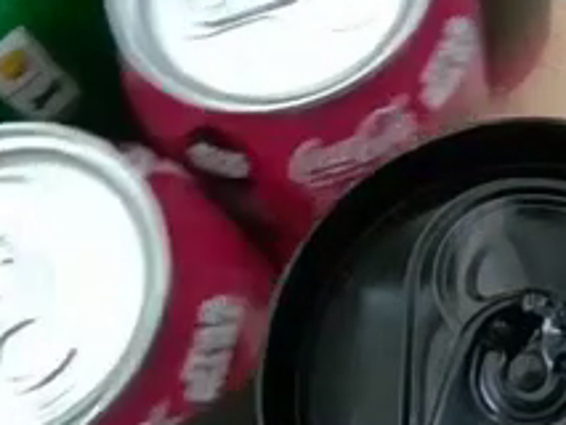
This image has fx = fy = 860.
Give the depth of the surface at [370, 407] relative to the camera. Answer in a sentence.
The camera is 9.3 cm from the surface at [370, 407].
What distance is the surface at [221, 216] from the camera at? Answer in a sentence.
It's about 15.9 cm away.
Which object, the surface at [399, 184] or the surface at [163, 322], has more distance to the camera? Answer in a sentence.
The surface at [163, 322] is further away.
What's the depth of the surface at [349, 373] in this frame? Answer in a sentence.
The camera is 9.6 cm from the surface at [349, 373].
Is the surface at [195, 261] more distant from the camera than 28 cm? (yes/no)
No.
